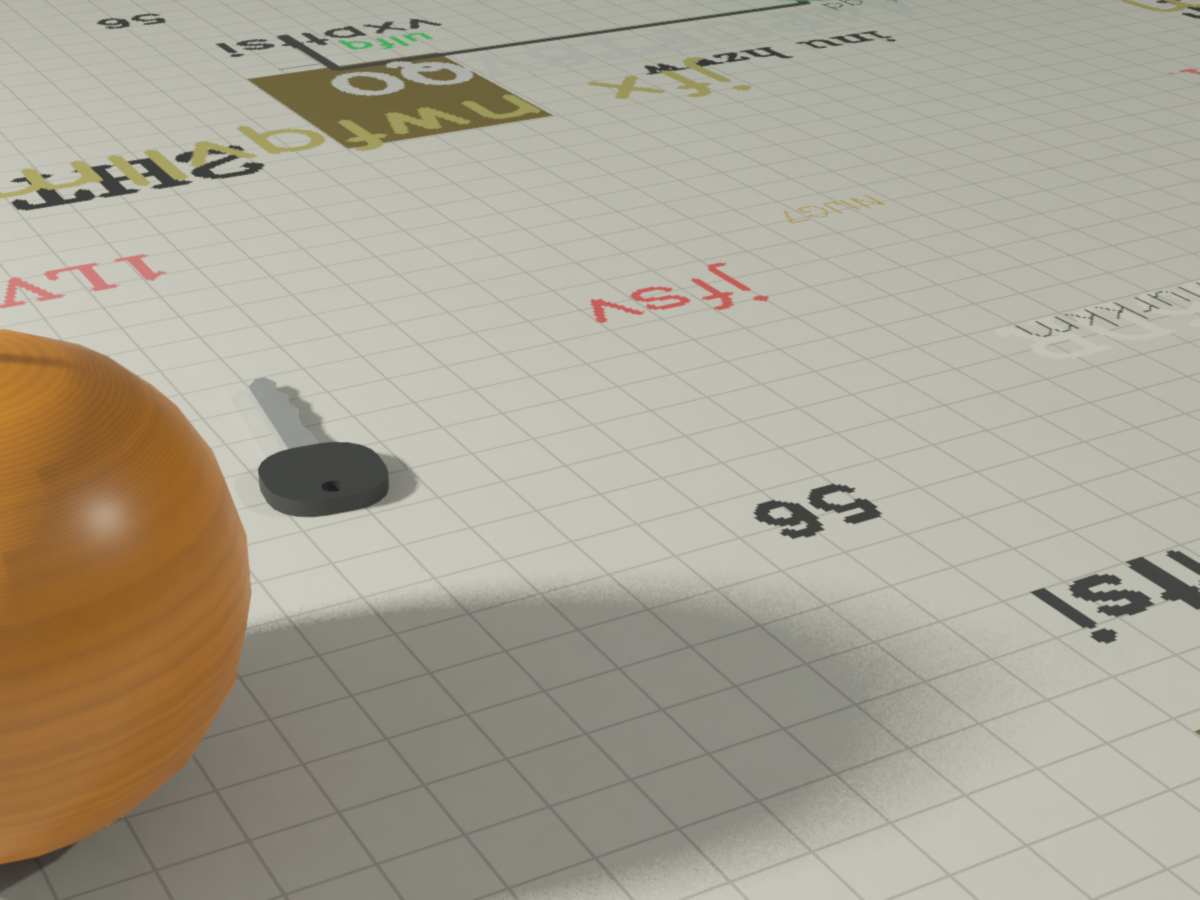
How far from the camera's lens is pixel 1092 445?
13.84 inches

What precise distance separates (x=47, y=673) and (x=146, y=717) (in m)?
0.01

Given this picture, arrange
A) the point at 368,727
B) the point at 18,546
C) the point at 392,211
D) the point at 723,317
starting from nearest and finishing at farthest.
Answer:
the point at 18,546 < the point at 368,727 < the point at 723,317 < the point at 392,211

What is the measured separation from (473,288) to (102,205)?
102 millimetres

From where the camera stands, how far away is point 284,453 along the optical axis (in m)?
0.34

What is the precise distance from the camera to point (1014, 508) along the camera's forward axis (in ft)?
1.08

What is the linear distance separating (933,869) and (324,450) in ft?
0.46

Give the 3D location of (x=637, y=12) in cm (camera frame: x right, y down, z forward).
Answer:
(1.2, -13.7, 62.7)

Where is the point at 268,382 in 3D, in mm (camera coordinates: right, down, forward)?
(-61, -12, 368)

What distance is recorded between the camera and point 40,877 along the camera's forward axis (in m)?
0.24

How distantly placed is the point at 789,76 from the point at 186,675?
0.37 metres

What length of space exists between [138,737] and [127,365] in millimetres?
166

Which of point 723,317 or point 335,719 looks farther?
point 723,317

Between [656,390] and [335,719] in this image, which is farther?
[656,390]

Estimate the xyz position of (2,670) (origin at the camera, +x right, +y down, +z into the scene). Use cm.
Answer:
(-6.4, 2.4, 21.4)

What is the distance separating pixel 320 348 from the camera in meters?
0.39

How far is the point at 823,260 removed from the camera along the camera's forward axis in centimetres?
43.3

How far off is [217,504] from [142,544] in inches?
0.62

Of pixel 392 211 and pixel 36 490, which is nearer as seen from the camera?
pixel 36 490

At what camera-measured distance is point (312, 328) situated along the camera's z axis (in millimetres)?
398

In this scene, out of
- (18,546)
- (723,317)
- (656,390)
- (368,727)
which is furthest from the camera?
(723,317)

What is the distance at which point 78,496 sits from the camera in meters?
0.22

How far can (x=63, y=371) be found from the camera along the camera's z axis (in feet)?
0.76
